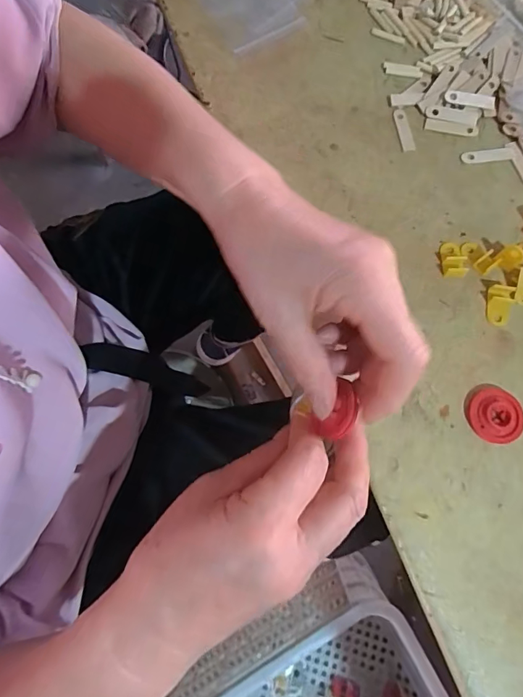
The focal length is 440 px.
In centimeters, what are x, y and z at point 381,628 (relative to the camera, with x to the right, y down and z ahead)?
(23.5, 52.5, 94.0)

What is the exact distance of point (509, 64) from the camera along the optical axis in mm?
321

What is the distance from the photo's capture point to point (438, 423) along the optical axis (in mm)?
285

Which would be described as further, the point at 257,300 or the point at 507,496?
the point at 507,496

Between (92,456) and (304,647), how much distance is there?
1.506 feet

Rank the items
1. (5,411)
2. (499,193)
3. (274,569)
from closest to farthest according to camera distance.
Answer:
1. (274,569)
2. (5,411)
3. (499,193)

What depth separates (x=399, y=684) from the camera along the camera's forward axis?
0.912 metres

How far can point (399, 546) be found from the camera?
0.275m

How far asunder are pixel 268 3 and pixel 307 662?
1.068 metres

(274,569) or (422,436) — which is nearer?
(274,569)

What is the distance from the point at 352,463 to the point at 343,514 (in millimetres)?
25

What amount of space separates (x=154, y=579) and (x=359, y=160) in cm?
29.7

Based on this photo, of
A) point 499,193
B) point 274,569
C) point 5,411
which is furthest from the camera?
point 499,193

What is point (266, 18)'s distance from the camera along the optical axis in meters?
0.348

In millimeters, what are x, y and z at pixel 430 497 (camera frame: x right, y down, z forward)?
(102, 85, 278)

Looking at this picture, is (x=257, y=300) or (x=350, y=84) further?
(x=350, y=84)

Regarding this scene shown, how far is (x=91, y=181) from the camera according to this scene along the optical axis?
1.132 meters

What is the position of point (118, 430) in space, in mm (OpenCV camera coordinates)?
(-119, 64, 389)

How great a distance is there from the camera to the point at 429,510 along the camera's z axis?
0.909 feet

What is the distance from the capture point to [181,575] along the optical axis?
21.2cm

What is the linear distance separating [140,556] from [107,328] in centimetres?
24.9

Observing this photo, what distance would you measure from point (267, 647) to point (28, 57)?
2.694ft

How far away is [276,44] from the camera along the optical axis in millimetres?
342
